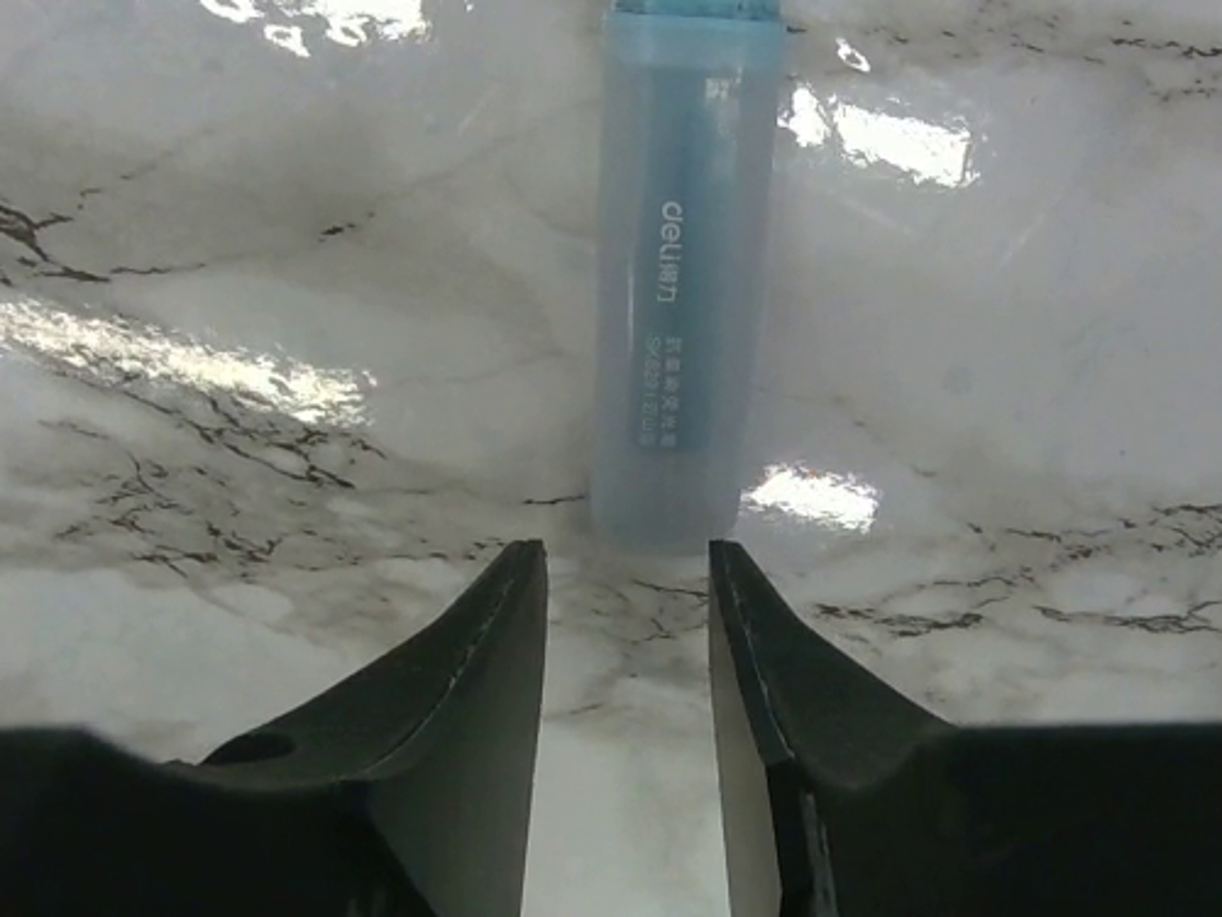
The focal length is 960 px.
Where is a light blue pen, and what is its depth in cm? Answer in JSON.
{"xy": [680, 284], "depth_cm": 13.8}
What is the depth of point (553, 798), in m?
0.188
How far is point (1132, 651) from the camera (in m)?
0.179
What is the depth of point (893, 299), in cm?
14.8
